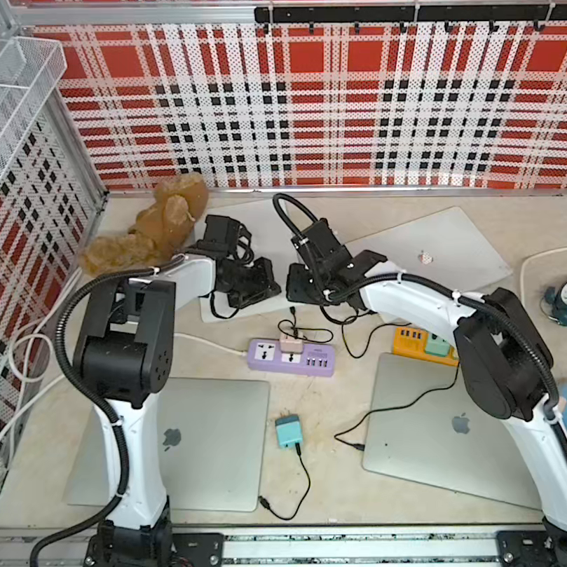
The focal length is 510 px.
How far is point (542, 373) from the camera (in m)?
0.60
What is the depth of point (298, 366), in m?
0.92
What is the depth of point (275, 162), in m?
1.24
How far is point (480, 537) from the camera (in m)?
0.78
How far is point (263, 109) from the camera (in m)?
1.11
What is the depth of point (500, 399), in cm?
57.0
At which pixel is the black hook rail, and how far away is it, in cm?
(354, 15), 89.7 cm
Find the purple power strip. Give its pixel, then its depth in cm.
(264, 354), 93.6 cm
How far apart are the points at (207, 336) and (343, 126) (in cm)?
54.4
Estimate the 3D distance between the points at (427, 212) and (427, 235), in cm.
7.4
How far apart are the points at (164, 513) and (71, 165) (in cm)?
79.2
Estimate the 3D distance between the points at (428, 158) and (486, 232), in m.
0.23
